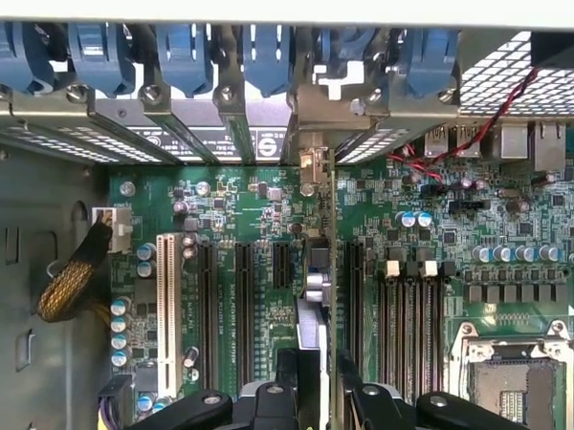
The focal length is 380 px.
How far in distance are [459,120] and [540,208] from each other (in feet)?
0.276

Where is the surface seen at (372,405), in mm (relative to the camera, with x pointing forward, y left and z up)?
(89, -20, -45)

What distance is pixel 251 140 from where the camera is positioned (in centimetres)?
15.0

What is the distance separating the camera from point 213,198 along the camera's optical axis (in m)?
0.212

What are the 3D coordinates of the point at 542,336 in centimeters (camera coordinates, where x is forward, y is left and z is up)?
(22.1, -15.1, -7.2)

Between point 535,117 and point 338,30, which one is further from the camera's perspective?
point 535,117

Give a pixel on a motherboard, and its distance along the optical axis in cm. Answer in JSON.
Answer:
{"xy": [255, 221], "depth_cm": 21.3}

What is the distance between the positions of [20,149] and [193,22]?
0.394 ft

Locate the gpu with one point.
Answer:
(316, 297)

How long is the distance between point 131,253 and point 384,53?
0.555ft

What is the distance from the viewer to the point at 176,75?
91 millimetres

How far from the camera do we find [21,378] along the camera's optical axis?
145 millimetres

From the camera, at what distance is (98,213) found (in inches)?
7.30

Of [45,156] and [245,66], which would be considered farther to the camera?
[45,156]

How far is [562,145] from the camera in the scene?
19.2cm

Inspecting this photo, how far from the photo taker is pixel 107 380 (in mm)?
210

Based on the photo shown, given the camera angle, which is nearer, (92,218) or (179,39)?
(179,39)

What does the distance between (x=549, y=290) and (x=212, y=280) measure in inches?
7.55

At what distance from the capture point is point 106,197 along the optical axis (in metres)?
0.211
